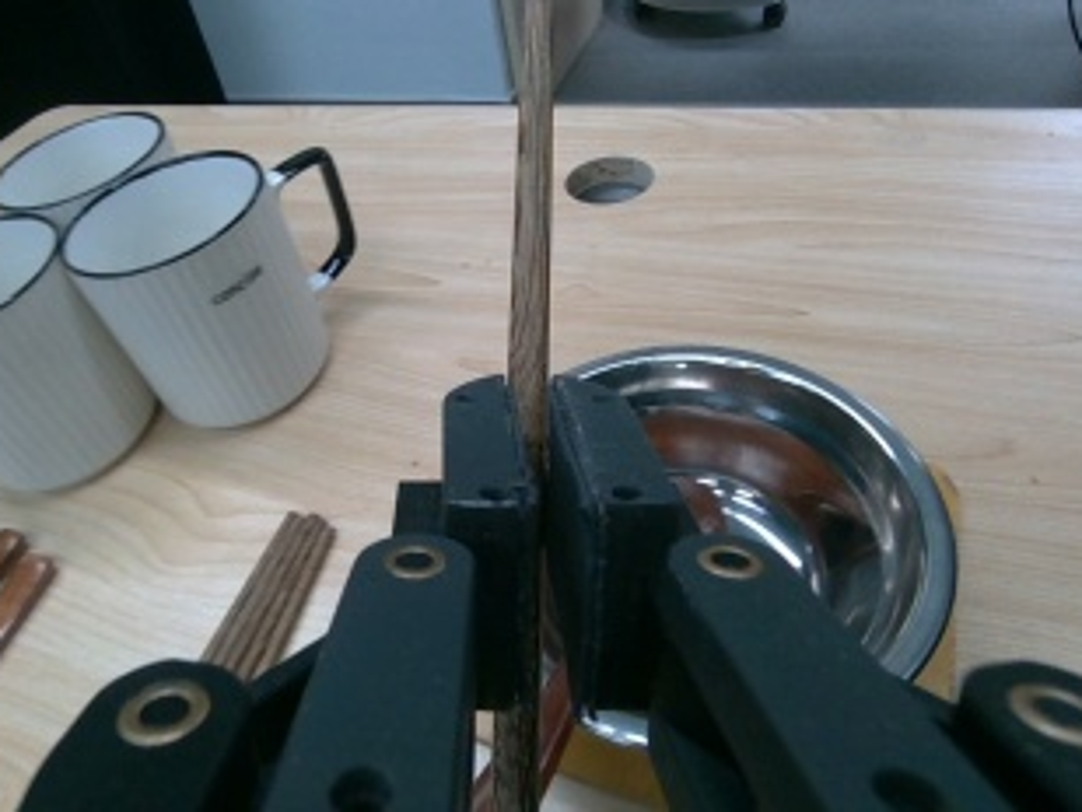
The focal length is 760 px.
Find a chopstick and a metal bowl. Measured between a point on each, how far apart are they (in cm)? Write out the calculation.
Chopstick: at (36, 572), depth: about 30.6 cm
Metal bowl: at (796, 470), depth: about 24.5 cm
Difference in the image plane: about 28.4 cm
Depth difference = 30.6 - 24.5 = 6.1 cm
Total distance = sqrt(difference in the image plane^2 + depth difference^2) = sqrt(28.4^2 + 6.1^2) = 29.0 cm
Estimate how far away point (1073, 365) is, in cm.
28.3
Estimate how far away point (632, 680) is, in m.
0.078
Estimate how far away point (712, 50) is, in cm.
176.6
